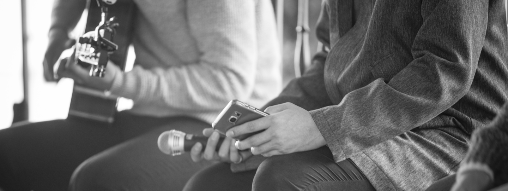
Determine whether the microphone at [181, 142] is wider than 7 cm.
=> No
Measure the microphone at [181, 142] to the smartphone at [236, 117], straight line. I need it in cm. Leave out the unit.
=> 18.1
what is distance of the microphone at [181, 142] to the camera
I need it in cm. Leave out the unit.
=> 122.9
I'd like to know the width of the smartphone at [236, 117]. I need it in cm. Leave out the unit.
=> 7.2
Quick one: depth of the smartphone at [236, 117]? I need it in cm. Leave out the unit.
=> 109.9
